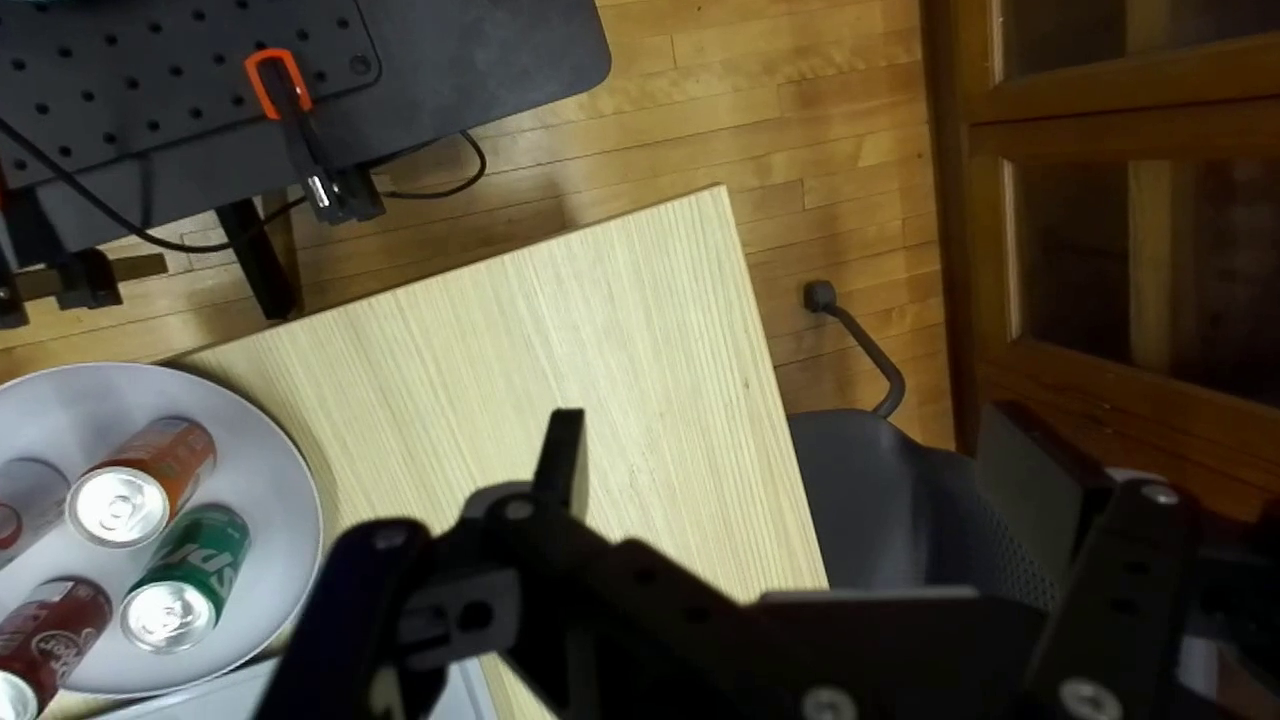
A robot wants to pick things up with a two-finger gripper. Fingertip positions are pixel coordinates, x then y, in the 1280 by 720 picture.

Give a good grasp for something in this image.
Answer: [[272, 147], [335, 132]]

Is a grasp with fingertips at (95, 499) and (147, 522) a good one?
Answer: No

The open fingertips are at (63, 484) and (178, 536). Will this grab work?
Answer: Yes

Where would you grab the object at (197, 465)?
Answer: [[82, 451], [189, 524]]

